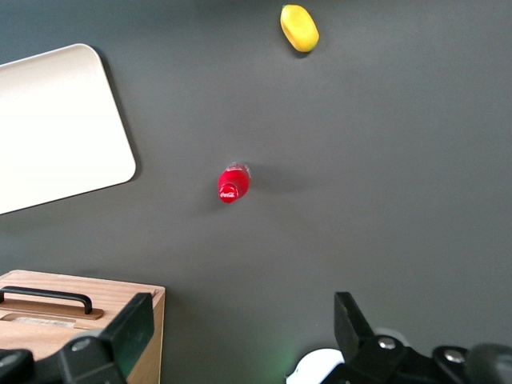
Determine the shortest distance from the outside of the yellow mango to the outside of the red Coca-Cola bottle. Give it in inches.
8.7 inches
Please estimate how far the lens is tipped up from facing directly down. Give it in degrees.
12 degrees
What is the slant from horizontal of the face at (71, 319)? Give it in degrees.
89 degrees
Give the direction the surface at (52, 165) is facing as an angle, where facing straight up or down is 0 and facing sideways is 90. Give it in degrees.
0 degrees
